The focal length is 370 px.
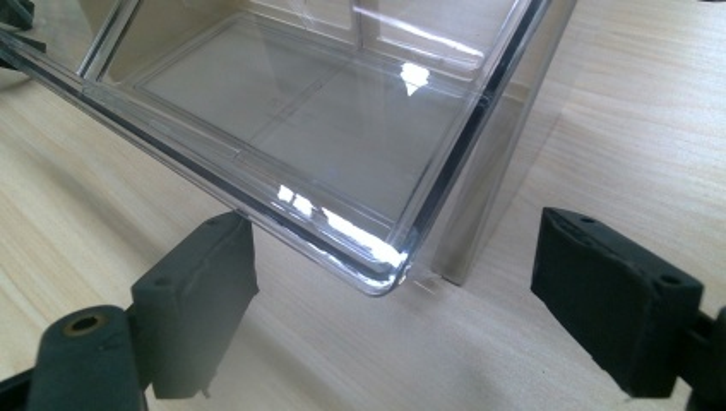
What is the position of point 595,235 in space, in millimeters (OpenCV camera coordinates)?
(51, 7, 80)

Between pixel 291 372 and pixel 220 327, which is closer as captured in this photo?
pixel 220 327

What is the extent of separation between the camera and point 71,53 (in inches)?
11.82

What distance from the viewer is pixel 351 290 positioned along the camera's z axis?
16.2 centimetres

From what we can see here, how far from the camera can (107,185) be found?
0.695 ft

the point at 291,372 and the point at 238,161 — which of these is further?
the point at 238,161

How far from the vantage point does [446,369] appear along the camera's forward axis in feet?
0.459

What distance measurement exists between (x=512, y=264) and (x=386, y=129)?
0.336ft

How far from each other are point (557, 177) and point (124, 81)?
0.967 ft

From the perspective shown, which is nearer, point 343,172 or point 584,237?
point 584,237

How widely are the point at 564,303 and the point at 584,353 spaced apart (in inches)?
2.76

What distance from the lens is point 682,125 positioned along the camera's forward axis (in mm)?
200

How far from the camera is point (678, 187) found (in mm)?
178

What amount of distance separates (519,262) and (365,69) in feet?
0.526

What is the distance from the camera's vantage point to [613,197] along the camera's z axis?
0.177 m

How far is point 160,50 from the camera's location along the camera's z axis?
28.5cm

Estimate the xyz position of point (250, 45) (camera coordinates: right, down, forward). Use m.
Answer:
(-0.084, -0.121, 0.280)

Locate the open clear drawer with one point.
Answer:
(283, 110)
